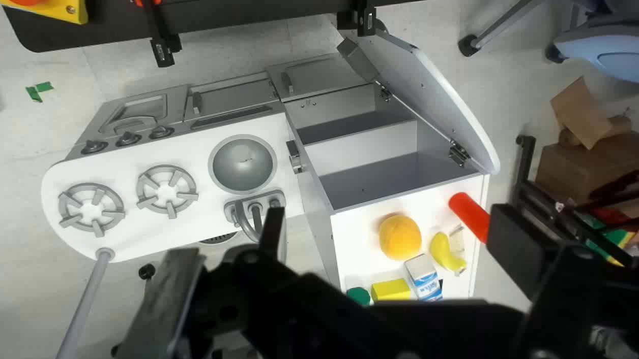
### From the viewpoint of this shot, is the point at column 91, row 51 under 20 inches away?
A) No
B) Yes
A) No

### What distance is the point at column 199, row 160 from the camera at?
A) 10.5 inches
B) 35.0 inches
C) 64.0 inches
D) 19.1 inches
B) 35.0 inches

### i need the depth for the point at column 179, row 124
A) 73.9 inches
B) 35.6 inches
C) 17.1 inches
B) 35.6 inches

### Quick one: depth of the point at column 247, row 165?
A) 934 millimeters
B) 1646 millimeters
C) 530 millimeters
A) 934 millimeters

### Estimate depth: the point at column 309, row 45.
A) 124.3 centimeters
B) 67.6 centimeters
A) 124.3 centimeters

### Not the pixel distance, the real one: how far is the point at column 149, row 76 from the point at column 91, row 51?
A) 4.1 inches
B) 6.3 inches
B) 6.3 inches

